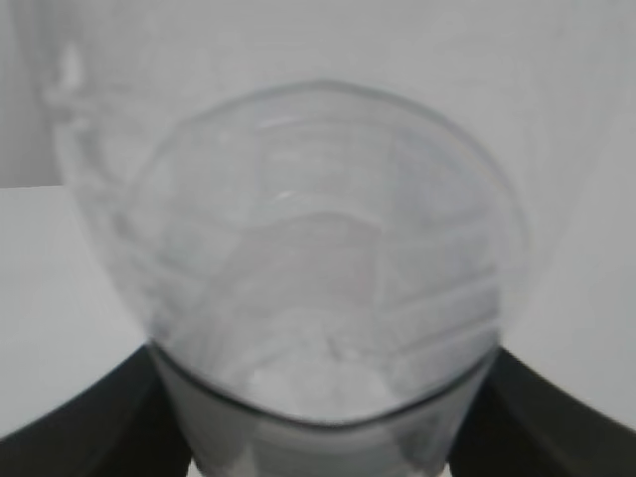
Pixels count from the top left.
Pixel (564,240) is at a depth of 35 cm.
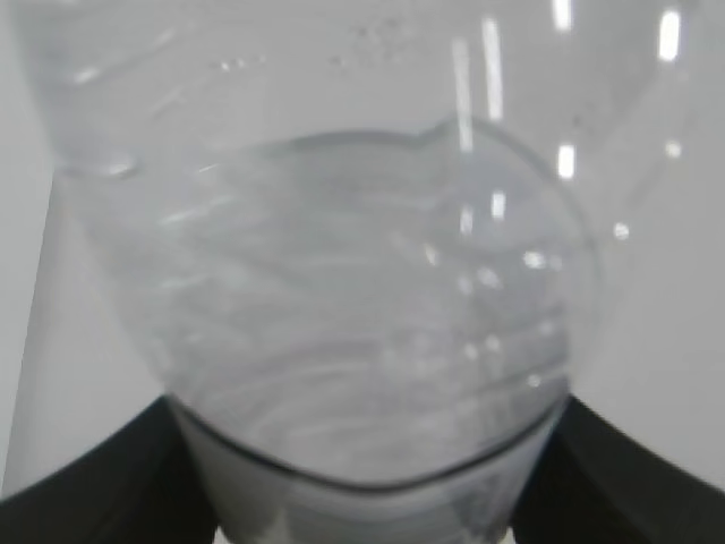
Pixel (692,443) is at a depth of 29 cm.
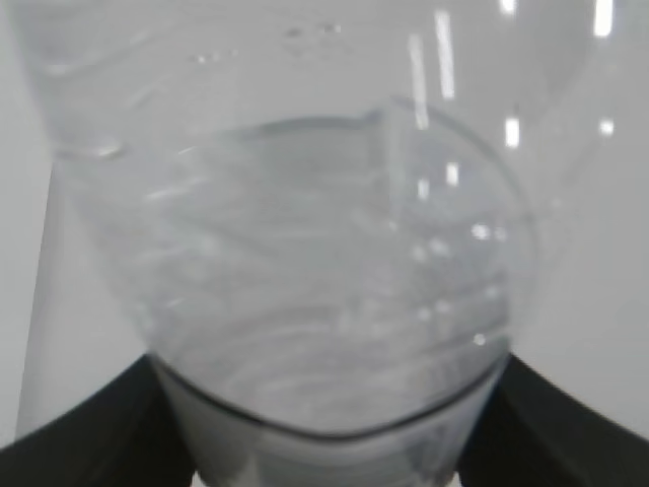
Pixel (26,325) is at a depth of 35 cm.
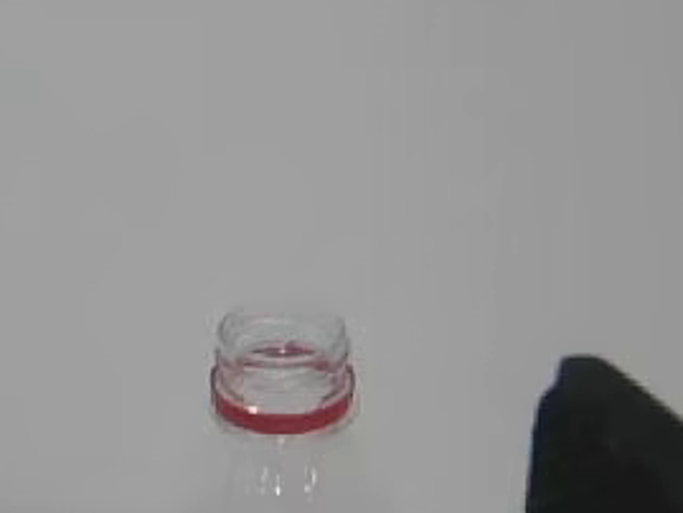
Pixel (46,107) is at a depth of 48 cm.
